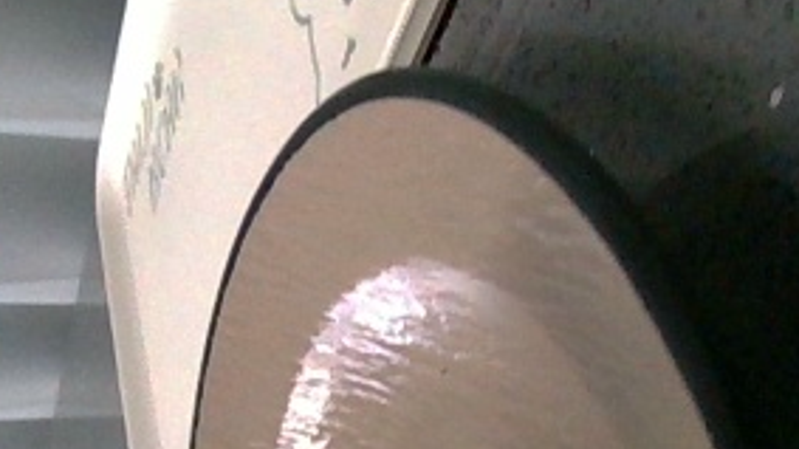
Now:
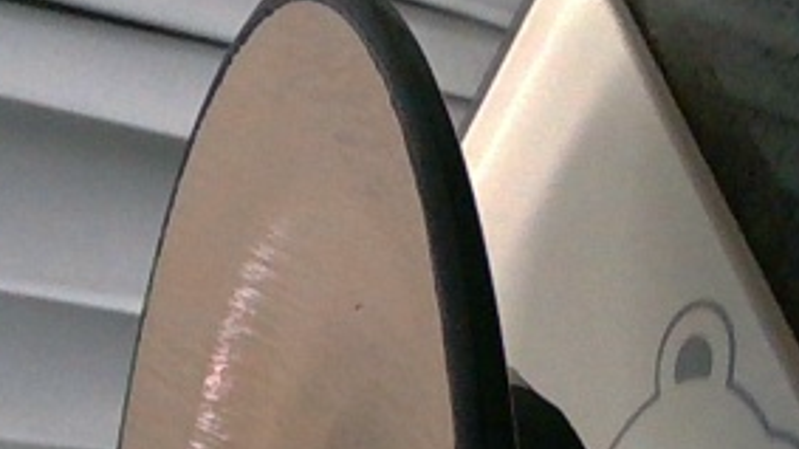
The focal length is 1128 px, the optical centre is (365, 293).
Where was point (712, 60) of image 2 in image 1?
out of view
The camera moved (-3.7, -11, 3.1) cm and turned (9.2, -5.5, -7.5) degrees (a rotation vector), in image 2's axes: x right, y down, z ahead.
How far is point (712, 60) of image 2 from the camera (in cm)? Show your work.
Same point in image 1: out of view, so can't triangulate
Depth ≈ 31.4 cm
